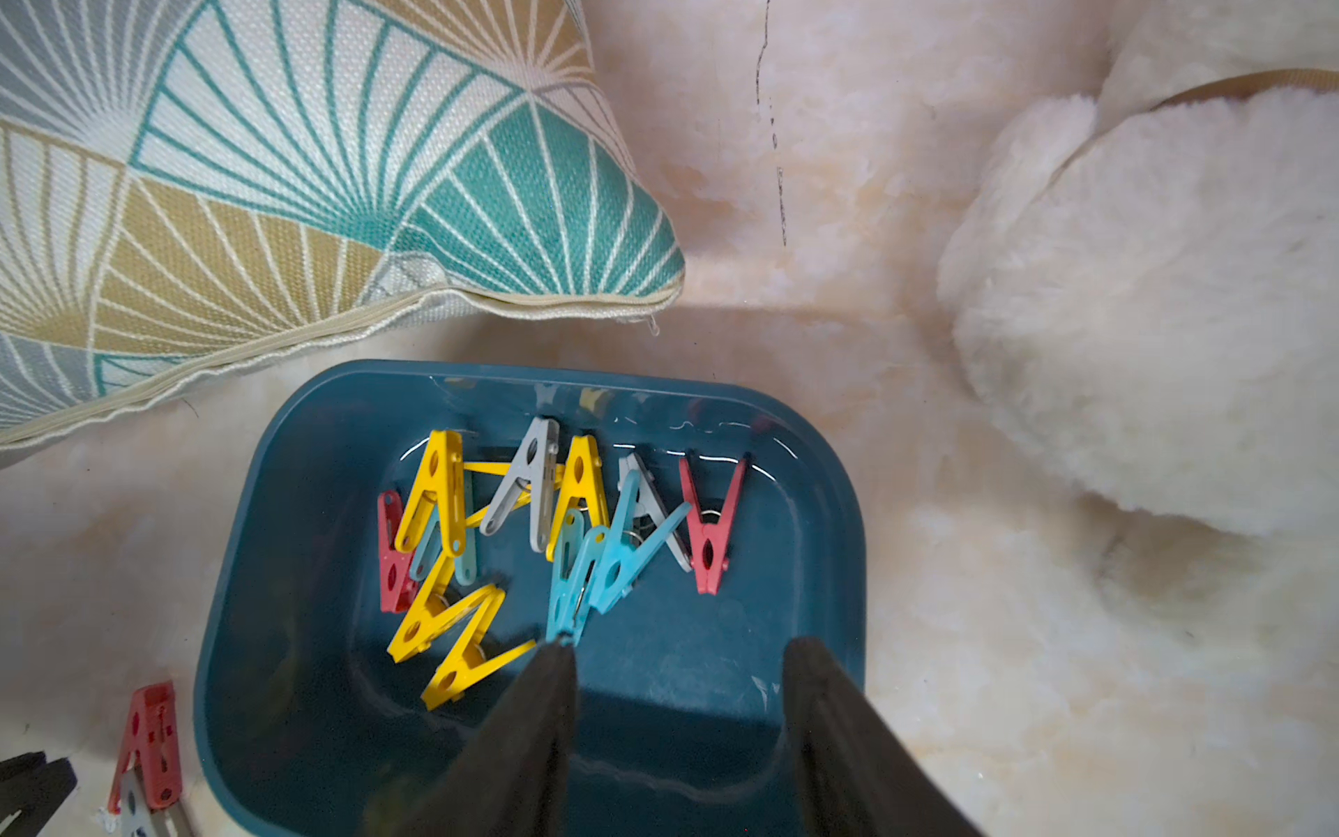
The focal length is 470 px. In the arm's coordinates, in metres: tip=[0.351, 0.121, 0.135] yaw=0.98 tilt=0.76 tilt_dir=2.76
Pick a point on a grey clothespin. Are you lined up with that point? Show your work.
Grey clothespin: at (648, 498)
Going straight down, the gripper lands at: (728, 611)
Offset right in the picture: about -0.034 m
Offset up in the picture: about 0.046 m
Picture right, in the arm's axes = (cos(yaw), sin(yaw)) = (cos(0.98), sin(0.98)) = (0.557, 0.830)
Picture up, in the arm's axes = (-sin(yaw), cos(yaw)) = (-0.830, 0.557)
Move = offset right * picture right + offset up * picture up = -0.034 * (0.557, 0.830) + 0.046 * (-0.830, 0.557) = (-0.057, -0.003) m
Target = tip + move = (0.351, 0.121) + (-0.057, -0.003) = (0.294, 0.118) m
Distance to move = sqrt((-0.057)^2 + (-0.003)^2) = 0.057 m
Lined up (within 0.02 m)? 0.057 >= 0.02, so no
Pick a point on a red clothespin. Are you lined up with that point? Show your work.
Red clothespin: at (397, 585)
Going straight down, the gripper lands at: (728, 611)
Offset right in the picture: about -0.162 m
Offset up in the picture: about 0.007 m
Picture right, in the arm's axes = (cos(yaw), sin(yaw)) = (cos(0.98), sin(0.98)) = (0.557, 0.830)
Picture up, in the arm's axes = (-sin(yaw), cos(yaw)) = (-0.830, 0.557)
Move = offset right * picture right + offset up * picture up = -0.162 * (0.557, 0.830) + 0.007 * (-0.830, 0.557) = (-0.096, -0.131) m
Target = tip + move = (0.351, 0.121) + (-0.096, -0.131) = (0.255, -0.010) m
Distance to move = sqrt((-0.096)^2 + (-0.131)^2) = 0.162 m
Lined up (within 0.02 m)? 0.162 >= 0.02, so no
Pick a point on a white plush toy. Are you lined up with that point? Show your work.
White plush toy: at (1141, 263)
Going straight down, the gripper lands at: (728, 611)
Offset right in the picture: about 0.115 m
Offset up in the picture: about 0.090 m
Picture right, in the arm's axes = (cos(yaw), sin(yaw)) = (cos(0.98), sin(0.98)) = (0.557, 0.830)
Picture up, in the arm's axes = (-sin(yaw), cos(yaw)) = (-0.830, 0.557)
Move = offset right * picture right + offset up * picture up = 0.115 * (0.557, 0.830) + 0.090 * (-0.830, 0.557) = (-0.011, 0.146) m
Target = tip + move = (0.351, 0.121) + (-0.011, 0.146) = (0.340, 0.267) m
Distance to move = sqrt((-0.011)^2 + 0.146^2) = 0.146 m
Lined up (within 0.02 m)? 0.146 >= 0.02, so no
